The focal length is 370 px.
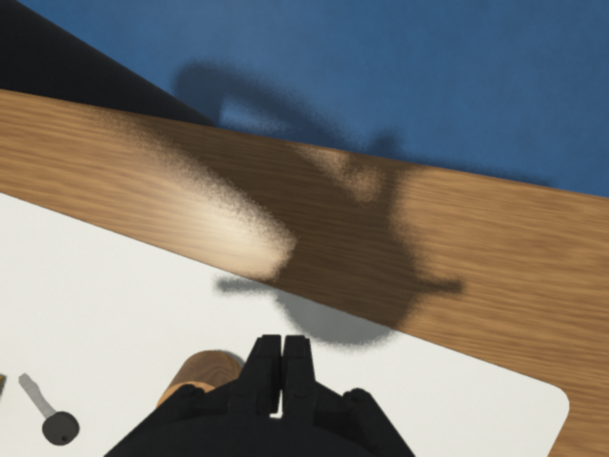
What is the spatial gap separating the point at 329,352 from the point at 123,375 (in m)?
0.131

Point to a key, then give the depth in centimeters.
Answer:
(54, 422), 23.2 centimeters

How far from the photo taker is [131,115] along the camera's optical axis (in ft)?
0.694

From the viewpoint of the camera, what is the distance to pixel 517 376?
0.228 meters

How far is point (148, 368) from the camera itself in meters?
0.230

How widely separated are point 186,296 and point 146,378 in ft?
0.198

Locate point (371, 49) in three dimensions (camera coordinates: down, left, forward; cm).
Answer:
(-42.8, -16.0, 87.3)

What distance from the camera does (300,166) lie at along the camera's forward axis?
0.703 ft

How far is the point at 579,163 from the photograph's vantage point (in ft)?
2.967

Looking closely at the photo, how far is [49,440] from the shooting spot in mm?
234

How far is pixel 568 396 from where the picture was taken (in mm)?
232

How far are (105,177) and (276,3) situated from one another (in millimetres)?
818

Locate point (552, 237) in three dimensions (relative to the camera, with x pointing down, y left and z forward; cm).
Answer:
(0.5, -14.8, 21.8)

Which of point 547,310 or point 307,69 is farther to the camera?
point 307,69

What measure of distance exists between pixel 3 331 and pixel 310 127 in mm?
768

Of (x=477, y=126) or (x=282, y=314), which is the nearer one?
(x=282, y=314)

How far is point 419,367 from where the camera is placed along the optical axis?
22.8cm
